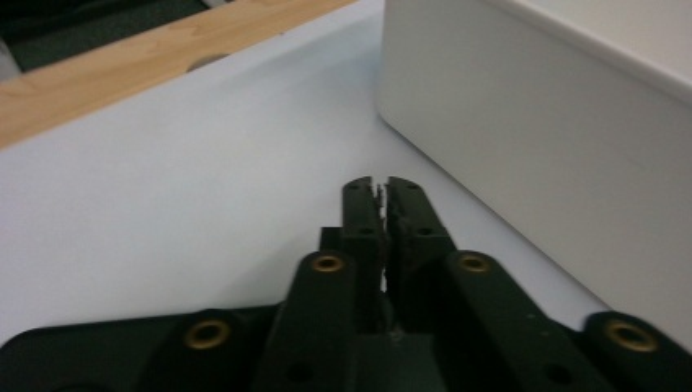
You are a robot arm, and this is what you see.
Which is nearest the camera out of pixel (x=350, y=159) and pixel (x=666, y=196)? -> pixel (x=666, y=196)
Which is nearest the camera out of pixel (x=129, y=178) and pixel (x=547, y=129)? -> pixel (x=547, y=129)
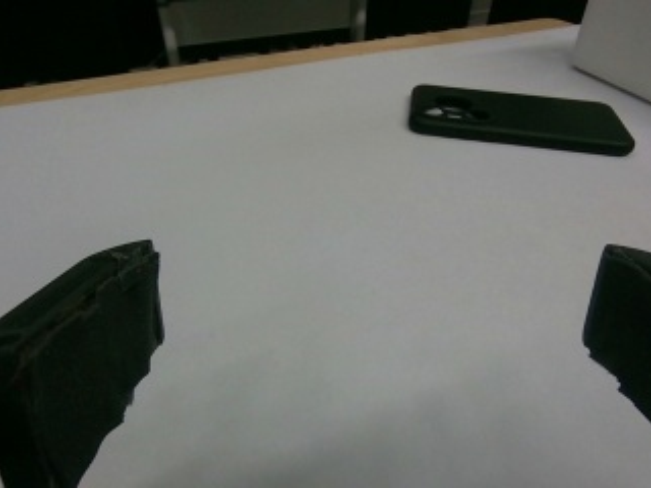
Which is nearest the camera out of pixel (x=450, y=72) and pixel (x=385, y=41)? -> pixel (x=450, y=72)
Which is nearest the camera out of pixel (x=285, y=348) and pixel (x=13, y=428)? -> pixel (x=13, y=428)
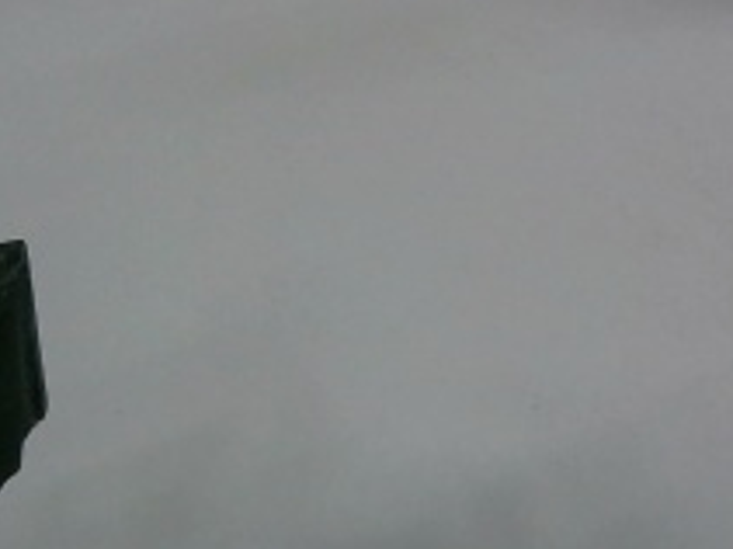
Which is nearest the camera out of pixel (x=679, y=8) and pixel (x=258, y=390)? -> pixel (x=258, y=390)
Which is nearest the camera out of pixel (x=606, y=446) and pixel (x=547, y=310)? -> pixel (x=606, y=446)
